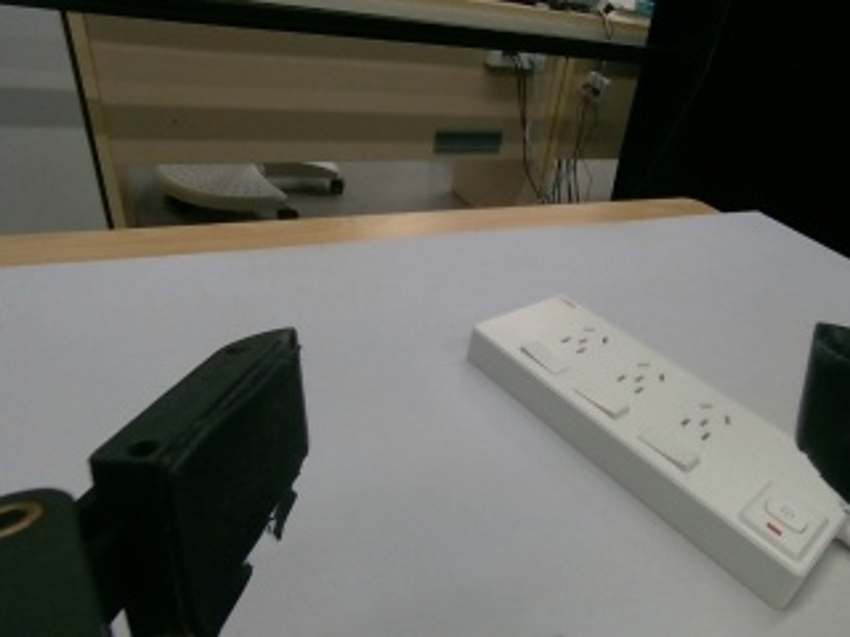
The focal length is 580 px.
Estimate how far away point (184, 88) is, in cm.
128.7
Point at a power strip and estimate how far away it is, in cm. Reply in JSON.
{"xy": [713, 468], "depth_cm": 28.3}
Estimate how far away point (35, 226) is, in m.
1.28
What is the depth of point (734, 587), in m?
0.25
